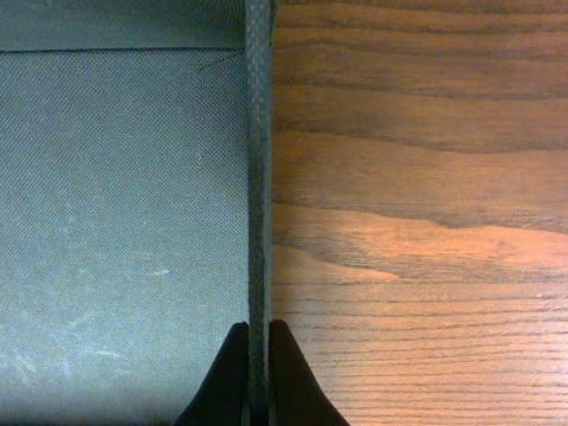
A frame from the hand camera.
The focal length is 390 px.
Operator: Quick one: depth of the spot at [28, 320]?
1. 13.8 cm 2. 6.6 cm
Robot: 1
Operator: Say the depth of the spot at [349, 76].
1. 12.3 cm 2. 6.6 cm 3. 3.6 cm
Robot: 1
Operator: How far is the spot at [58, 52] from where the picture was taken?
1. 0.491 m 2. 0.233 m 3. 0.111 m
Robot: 3
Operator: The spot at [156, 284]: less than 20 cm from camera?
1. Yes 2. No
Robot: 1
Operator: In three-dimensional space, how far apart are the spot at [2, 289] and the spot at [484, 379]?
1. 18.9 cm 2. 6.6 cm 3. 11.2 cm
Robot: 1
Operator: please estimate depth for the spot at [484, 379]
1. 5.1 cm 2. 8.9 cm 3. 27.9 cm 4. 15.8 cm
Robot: 4
